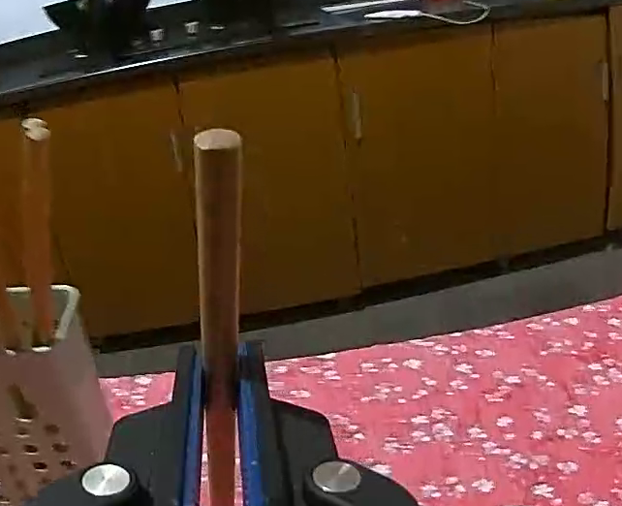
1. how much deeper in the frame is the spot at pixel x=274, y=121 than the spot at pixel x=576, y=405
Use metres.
1.01 meters.
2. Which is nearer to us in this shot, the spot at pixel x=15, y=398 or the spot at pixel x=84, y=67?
The spot at pixel x=15, y=398.
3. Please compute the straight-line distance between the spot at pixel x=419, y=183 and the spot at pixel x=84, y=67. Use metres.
0.89 meters.
